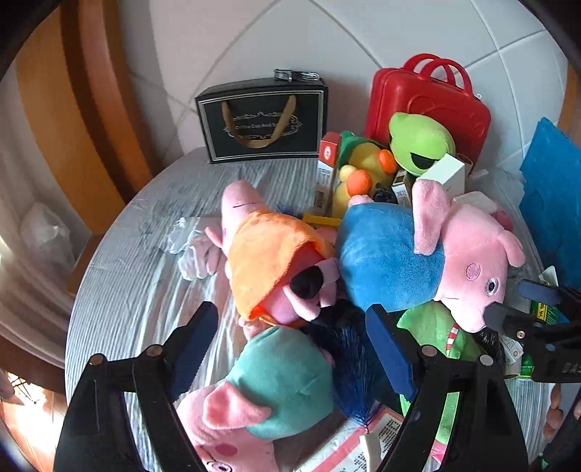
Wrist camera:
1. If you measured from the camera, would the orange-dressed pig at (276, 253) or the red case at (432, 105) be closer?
orange-dressed pig
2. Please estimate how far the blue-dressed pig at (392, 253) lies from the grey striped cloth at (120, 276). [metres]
0.401
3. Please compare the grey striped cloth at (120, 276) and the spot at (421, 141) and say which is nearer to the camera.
spot at (421, 141)
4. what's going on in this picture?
a robot gripper is in front of a table piled with colorful plush toys, small packages and a couple of cases.
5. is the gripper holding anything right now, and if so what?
nothing that i can see
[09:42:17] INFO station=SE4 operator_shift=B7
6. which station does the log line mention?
the log line gives the station as SE4.
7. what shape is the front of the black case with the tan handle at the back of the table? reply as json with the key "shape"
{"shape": "rectangle"}
